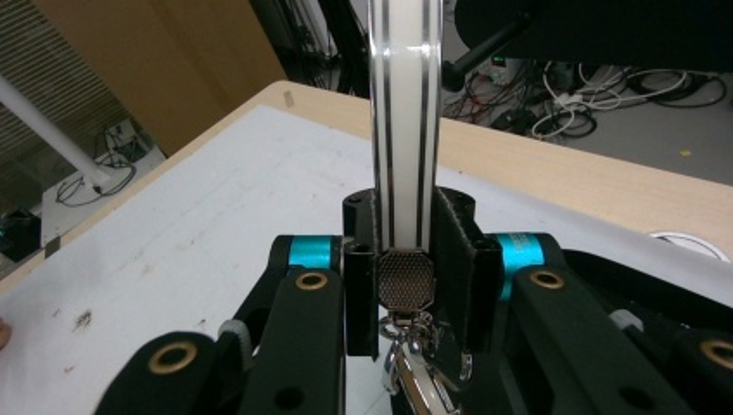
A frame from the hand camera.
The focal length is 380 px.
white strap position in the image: (403, 130)
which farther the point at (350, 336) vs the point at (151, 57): point at (151, 57)
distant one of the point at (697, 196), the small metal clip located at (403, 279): point at (697, 196)
